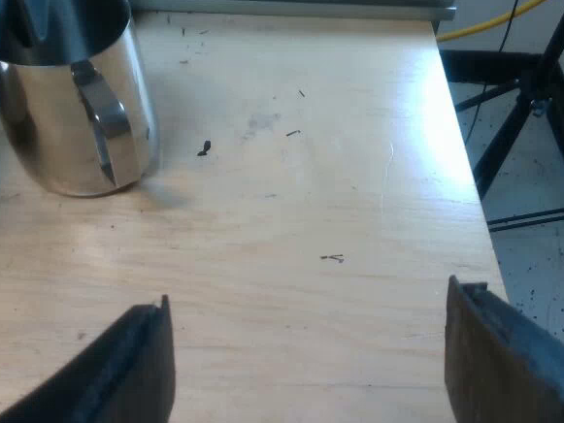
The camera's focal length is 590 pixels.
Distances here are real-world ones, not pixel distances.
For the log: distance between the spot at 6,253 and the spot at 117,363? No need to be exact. The distance is about 25 centimeters.
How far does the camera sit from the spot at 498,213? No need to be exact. I'd say 130 centimeters.
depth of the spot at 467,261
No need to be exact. The depth is 32 centimeters.
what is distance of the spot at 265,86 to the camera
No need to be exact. About 40 centimeters from the camera.
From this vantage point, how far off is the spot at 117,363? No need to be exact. That's 9 centimeters.
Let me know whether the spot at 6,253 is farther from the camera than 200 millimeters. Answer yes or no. yes
